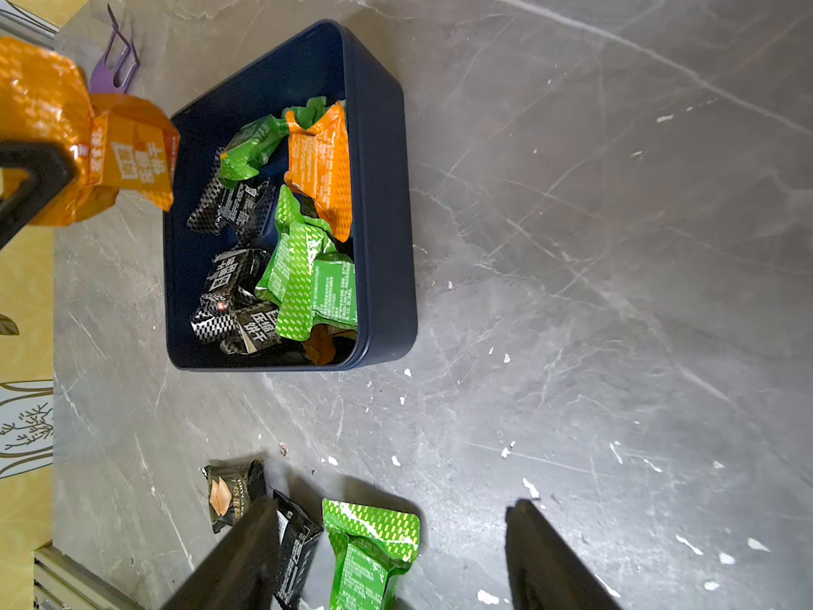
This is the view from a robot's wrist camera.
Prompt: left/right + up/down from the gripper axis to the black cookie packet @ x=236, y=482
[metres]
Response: 0.121 left / 0.166 down

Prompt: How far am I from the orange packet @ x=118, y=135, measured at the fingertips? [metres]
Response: 0.197

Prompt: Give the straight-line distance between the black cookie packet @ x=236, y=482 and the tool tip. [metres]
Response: 0.253

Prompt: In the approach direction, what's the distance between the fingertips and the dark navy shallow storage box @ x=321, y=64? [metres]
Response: 0.217

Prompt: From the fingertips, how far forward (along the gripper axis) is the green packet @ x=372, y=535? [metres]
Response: 0.090

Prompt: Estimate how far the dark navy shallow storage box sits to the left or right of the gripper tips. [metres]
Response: 0.042 left

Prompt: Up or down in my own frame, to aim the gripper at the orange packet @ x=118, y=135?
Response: up

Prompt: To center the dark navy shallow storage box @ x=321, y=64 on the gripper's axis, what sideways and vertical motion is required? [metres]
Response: 0.042 left / 0.111 up

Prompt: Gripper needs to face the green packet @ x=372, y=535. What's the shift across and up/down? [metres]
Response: 0.008 left / 0.142 down

